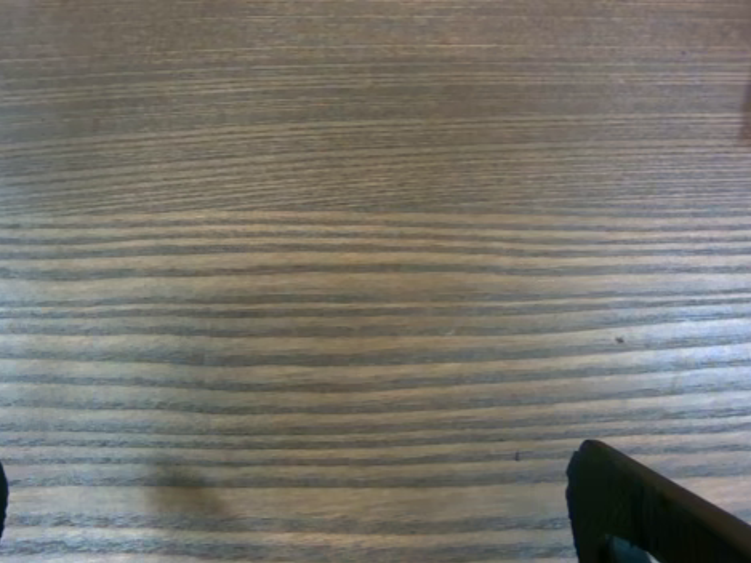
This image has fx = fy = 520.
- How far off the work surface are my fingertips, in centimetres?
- 7.2 cm
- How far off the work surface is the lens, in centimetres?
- 17.2 cm
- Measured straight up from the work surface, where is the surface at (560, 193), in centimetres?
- 0.0 cm
